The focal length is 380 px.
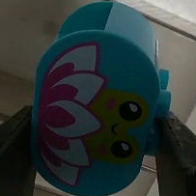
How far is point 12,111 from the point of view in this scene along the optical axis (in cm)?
26.6

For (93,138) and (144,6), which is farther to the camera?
(144,6)

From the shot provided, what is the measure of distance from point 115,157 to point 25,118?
0.107ft

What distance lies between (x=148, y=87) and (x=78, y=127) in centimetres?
2.6

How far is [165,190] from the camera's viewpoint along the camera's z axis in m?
0.11

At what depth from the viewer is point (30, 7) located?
237mm

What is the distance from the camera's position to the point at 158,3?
0.782 ft

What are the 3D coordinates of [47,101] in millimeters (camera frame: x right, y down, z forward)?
(-16, 1, 122)

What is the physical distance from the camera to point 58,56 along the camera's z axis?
0.12 metres

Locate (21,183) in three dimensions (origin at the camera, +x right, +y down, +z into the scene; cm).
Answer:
(-2.3, 2.6, 11.8)

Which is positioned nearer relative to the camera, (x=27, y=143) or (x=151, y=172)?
(x=27, y=143)

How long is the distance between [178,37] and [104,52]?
5.73 inches

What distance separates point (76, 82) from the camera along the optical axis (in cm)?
11.8

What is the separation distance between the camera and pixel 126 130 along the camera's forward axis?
4.84 inches

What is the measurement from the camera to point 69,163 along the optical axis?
0.13 meters

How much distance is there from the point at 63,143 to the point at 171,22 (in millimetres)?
145

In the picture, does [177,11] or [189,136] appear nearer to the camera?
[189,136]
